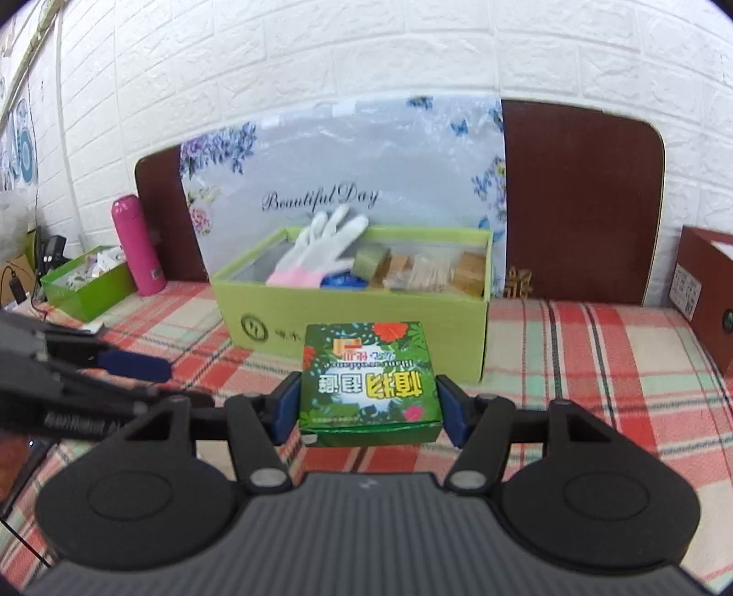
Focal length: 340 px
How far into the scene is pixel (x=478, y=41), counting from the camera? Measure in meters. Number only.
0.297
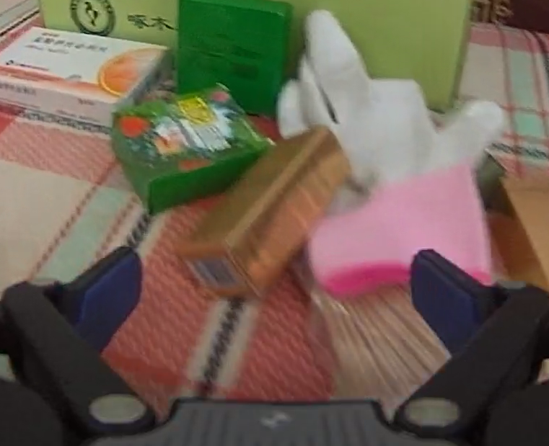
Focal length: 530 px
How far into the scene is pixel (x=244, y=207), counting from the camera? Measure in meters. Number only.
0.196
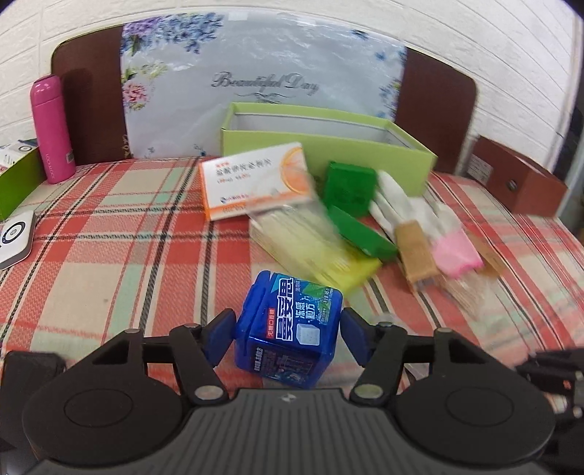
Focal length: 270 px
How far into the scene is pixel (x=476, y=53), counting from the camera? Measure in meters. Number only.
0.365
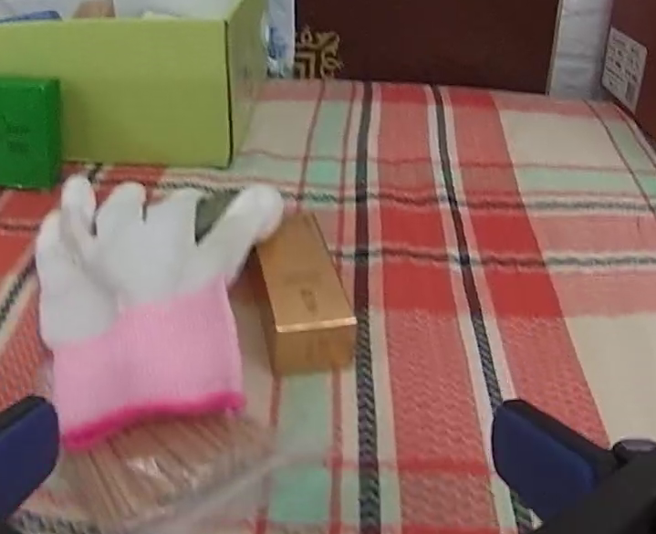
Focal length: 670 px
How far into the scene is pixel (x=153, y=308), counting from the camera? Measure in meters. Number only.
0.240
